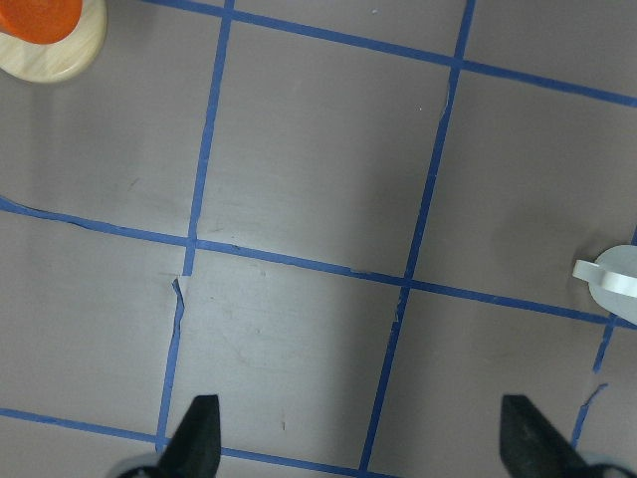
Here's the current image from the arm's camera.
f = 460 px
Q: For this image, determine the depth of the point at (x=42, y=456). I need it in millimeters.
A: Approximately 541 mm.
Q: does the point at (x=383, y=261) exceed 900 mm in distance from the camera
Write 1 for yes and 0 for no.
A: 0
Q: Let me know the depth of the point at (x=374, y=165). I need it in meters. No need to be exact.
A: Approximately 0.50 m.
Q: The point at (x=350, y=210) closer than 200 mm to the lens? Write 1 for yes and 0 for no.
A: 0
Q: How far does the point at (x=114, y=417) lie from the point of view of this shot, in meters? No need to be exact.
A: Approximately 0.54 m.
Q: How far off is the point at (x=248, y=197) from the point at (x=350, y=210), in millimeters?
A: Approximately 112 mm.
